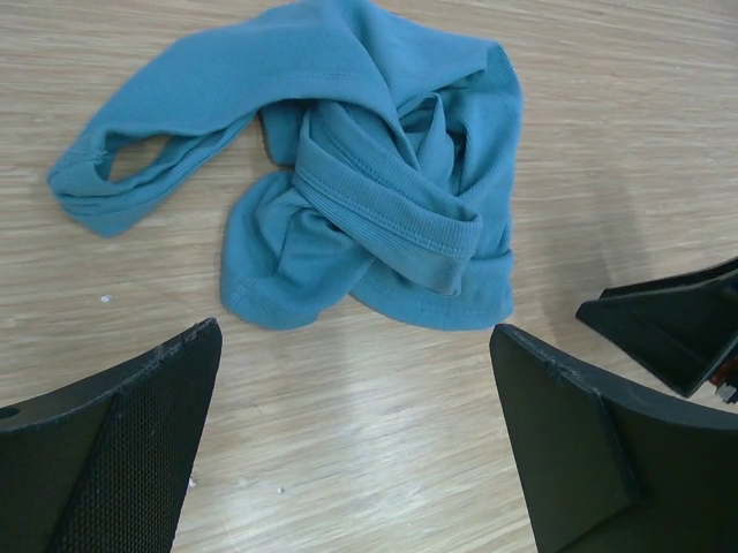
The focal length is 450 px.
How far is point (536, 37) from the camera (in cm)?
40.2
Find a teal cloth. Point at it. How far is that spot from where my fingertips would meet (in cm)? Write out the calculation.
Where the fingertips would meet: at (359, 334), depth: about 14.9 cm
Teal cloth: at (390, 114), depth: about 23.8 cm
Ahead = object depth - fingertip depth = 23.8 - 14.9 = 8.9 cm
Right of the fingertips: about 1.4 cm
Down from the fingertips: about -10.5 cm
Total distance = sqrt(ahead^2 + right^2 + down^2) = sqrt(8.9^2 + 1.4^2 + (-10.5)^2) = 13.8 cm
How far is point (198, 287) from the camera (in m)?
0.25
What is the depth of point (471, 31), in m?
0.37
